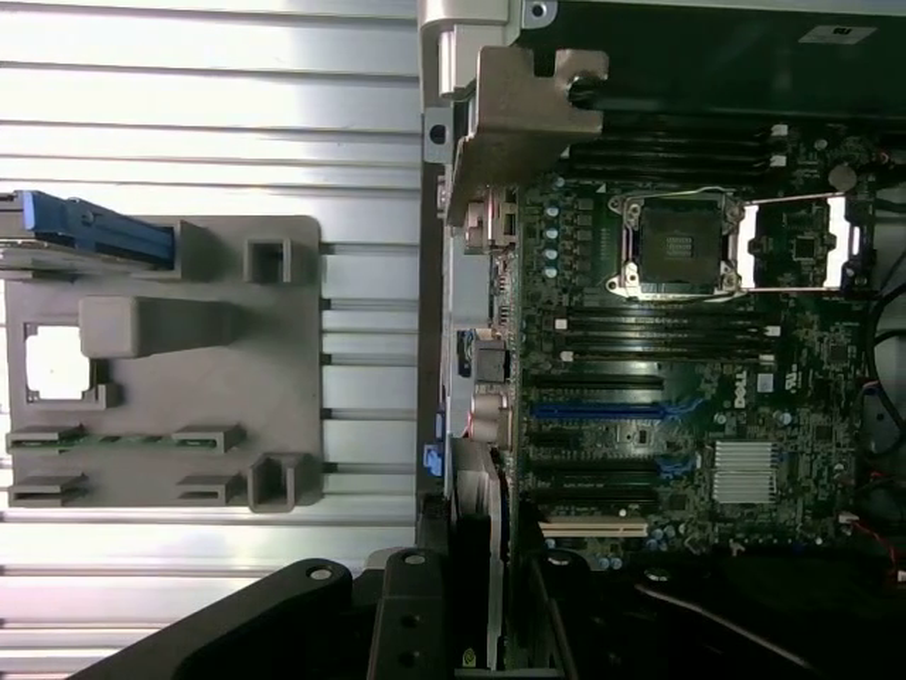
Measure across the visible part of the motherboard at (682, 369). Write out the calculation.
True span ≈ 30.0 cm
Endpoints: (677, 549), (690, 123)
Span in the image = sqrt((690 - 677)^2 + (549 - 123)^2) = 426 px
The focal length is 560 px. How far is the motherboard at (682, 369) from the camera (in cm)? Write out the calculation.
Distance from the camera = focal length * true span / span in the image = 560 * 30.0 / 426 = 39.4 cm
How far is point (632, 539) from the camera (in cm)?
39.3
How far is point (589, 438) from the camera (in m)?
0.393
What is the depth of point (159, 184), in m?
0.393
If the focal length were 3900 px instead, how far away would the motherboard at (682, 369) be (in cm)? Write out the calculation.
Distance from the camera = focal length * true span / span in the image = 3900 * 30.0 / 426 = 274.6 cm
